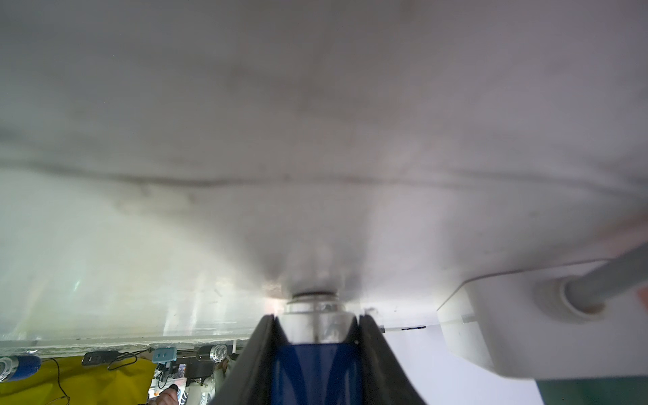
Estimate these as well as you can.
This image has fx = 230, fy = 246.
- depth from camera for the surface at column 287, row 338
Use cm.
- Roughly 7 cm.
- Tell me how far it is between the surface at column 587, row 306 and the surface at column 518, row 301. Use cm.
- It comes to 2 cm.
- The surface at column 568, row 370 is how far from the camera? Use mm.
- 74 mm, roughly.
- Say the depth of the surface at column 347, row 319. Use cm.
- Looks like 7 cm.
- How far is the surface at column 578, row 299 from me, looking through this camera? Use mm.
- Somewhere near 71 mm.
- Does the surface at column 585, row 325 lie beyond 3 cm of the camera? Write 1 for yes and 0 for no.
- 1
